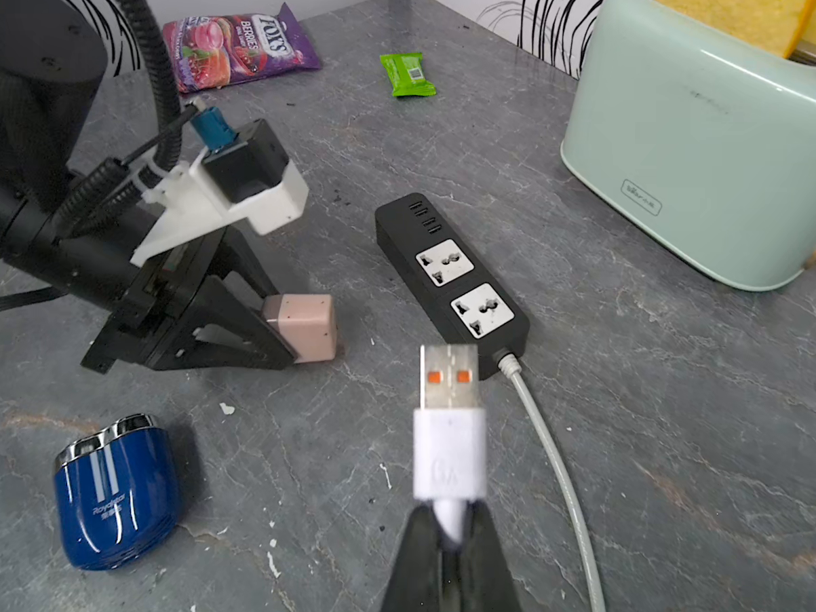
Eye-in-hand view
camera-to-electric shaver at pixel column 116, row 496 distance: 0.24 meters
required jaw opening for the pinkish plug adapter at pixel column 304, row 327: 0.04 meters
